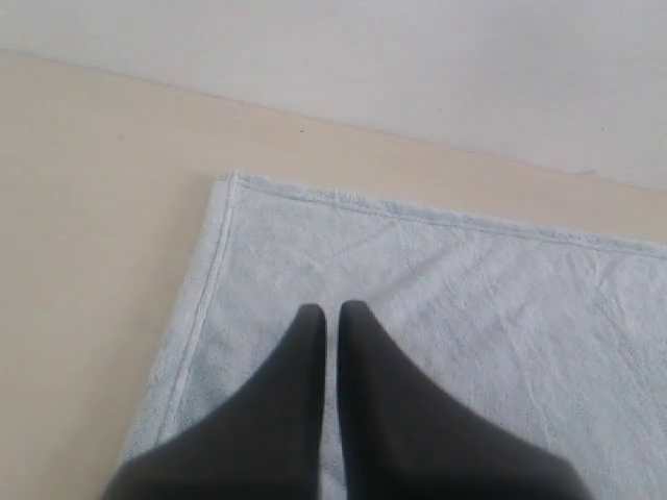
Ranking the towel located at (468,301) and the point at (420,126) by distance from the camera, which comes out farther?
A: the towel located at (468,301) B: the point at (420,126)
B
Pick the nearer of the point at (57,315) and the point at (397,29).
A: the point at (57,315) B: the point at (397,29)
A
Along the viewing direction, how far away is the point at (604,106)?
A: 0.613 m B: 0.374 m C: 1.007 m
A
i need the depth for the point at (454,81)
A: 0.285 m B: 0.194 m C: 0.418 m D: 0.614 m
D
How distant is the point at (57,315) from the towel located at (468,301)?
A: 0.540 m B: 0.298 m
B
